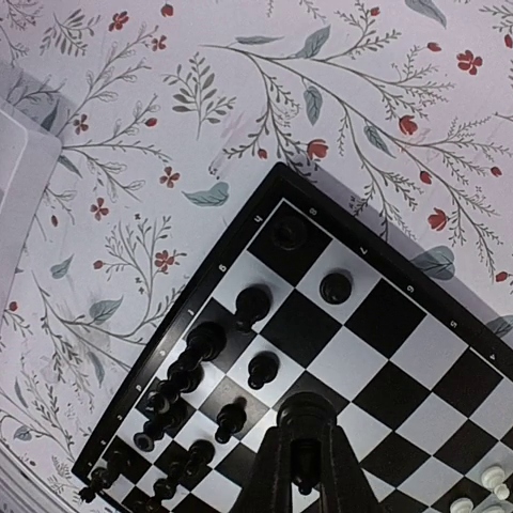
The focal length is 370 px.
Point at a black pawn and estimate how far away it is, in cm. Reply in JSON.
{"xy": [264, 363], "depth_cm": 18.7}
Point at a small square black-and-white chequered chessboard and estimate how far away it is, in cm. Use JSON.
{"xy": [433, 398], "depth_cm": 18.4}
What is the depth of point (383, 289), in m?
0.182
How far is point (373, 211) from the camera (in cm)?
19.5
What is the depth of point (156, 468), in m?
0.203
